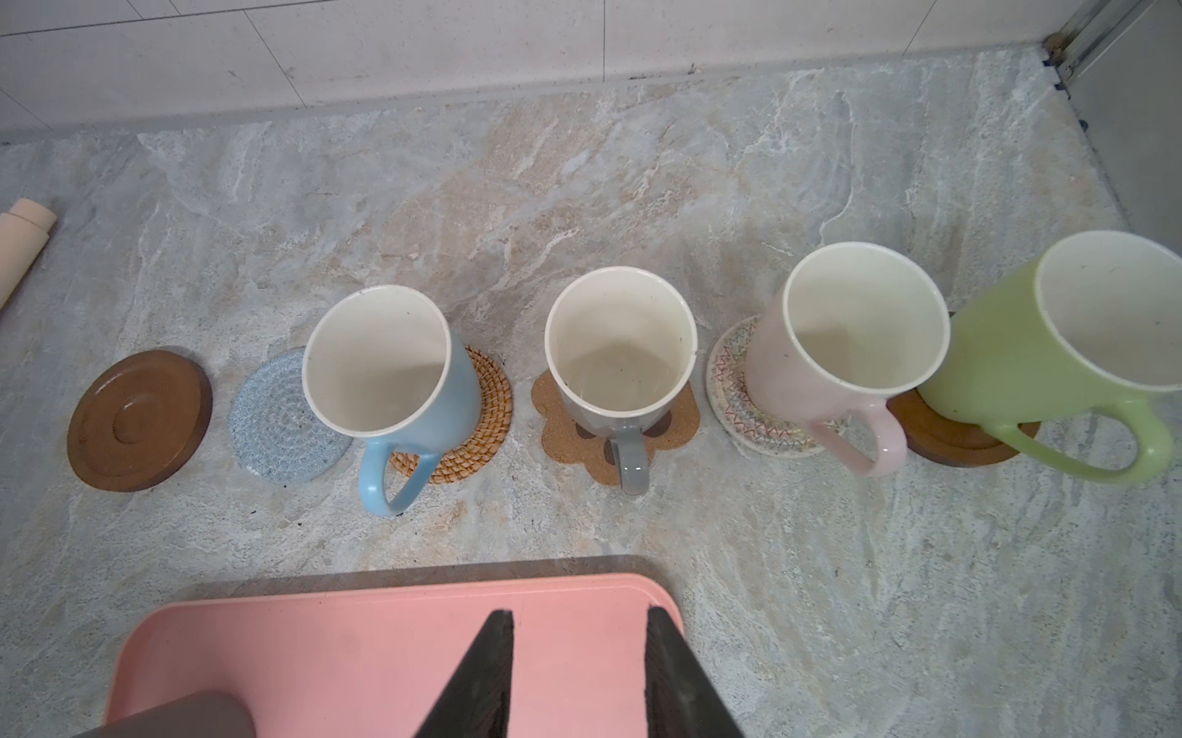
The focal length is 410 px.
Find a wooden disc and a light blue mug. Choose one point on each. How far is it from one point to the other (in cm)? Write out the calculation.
Wooden disc: pixel (141, 413), depth: about 34.5 cm
Light blue mug: pixel (359, 382), depth: about 25.9 cm
Difference in the image plane: about 22.7 cm
Depth difference = 34.5 - 25.9 = 8.6 cm
Straight-line distance = sqrt(difference in the image plane^2 + depth difference^2) = sqrt(22.7^2 + 8.6^2) = 24.3 cm
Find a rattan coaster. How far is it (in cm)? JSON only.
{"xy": [462, 462], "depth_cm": 31.6}
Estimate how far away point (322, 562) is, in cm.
31.0
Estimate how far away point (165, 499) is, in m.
0.331
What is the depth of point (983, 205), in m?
0.351
